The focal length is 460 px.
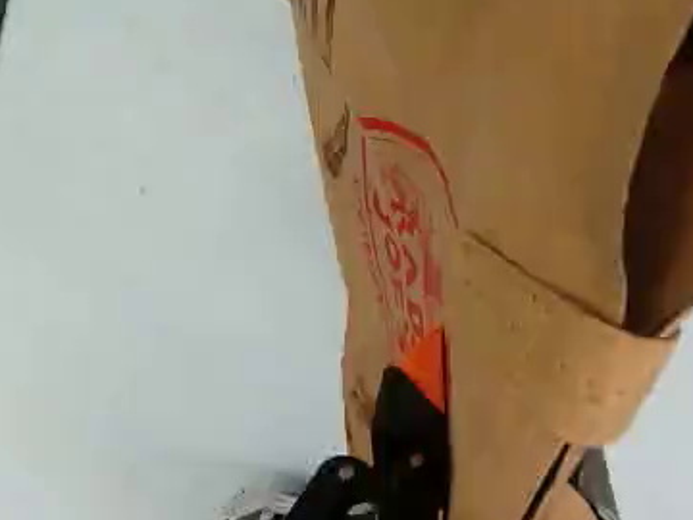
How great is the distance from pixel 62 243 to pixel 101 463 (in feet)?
1.266

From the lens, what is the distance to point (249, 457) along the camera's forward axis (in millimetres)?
795

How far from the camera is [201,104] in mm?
637

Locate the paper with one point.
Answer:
(507,47)

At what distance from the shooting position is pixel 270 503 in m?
0.742

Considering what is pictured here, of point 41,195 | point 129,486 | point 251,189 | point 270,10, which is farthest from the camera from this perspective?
point 129,486

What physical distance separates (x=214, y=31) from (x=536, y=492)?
634 mm

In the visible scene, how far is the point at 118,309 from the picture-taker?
761 mm

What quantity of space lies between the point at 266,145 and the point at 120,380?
0.452 metres

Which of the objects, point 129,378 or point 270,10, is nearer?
point 270,10

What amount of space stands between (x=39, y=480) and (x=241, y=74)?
2.605ft

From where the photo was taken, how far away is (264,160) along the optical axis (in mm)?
639

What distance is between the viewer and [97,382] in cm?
81.4

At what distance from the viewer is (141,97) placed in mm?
653

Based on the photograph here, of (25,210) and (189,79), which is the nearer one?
(189,79)

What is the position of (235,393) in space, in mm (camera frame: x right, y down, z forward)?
(-167, 209, 762)

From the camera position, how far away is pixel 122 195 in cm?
70.3

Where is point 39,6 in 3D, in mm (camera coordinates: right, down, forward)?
(-363, -306, 650)
